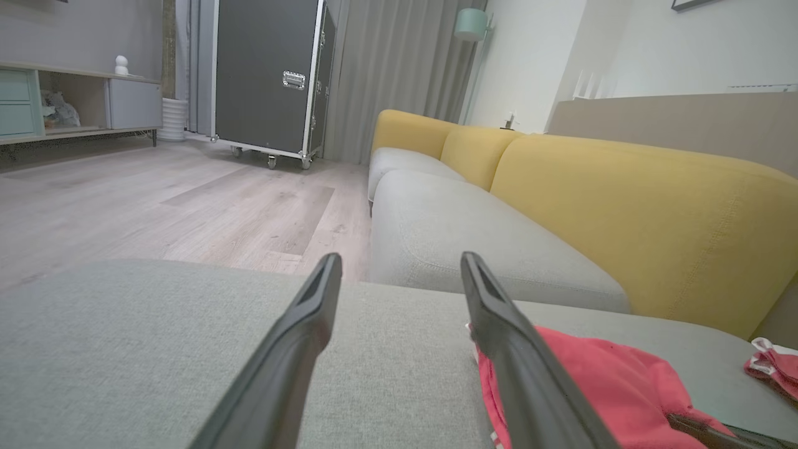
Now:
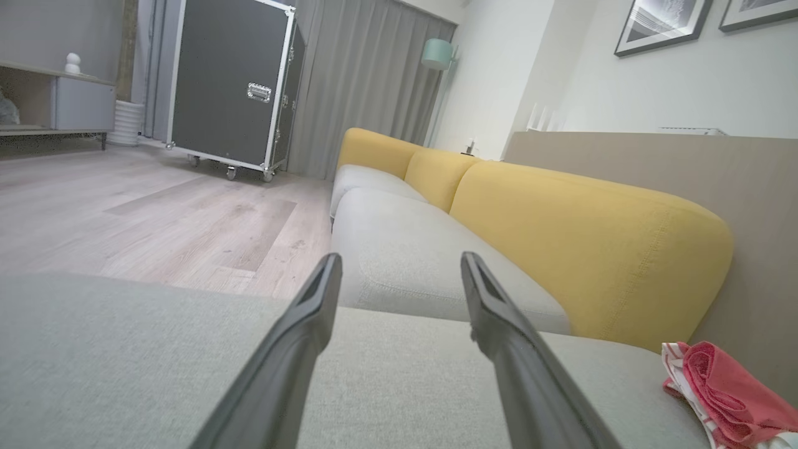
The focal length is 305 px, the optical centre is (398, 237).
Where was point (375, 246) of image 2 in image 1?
[420, 226]
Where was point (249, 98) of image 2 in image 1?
[285, 87]
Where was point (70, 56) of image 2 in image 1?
[118, 58]
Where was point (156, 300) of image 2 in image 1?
[224, 281]
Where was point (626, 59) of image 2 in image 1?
[686, 13]
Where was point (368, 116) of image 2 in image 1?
[400, 96]
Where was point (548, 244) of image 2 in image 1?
[602, 220]
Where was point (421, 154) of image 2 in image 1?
[457, 132]
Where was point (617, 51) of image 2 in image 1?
[675, 5]
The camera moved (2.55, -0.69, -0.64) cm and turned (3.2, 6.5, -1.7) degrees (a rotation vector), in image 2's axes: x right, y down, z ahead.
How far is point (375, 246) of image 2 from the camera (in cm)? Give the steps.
Same point in image 1: (420, 226)
Lens distortion: small
With the camera's turn undone = (420, 226) rotated by (-3.2, -6.5, 1.7) degrees = (385, 243)
Shift in x = 385 − 375 = 10 px
Pixels from centre = 385 − 398 = -13 px
Depth = (focal length × move right − pixels from centre × move ahead) / shift = (305 × 2.55 − (-13) × (-0.64)) / 10 = (777.75 − 8.32) / 10 = 769.43 / 10 = 76.9 cm
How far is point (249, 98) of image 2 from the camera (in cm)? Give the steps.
Same point in image 1: (285, 87)
Lens distortion: small
With the camera's turn undone = (285, 87) rotated by (-3.2, -6.5, 1.7) degrees = (252, 97)
Shift in x = 252 − 249 = 3 px, too small to triangulate
Depth ≈ 217.3 cm
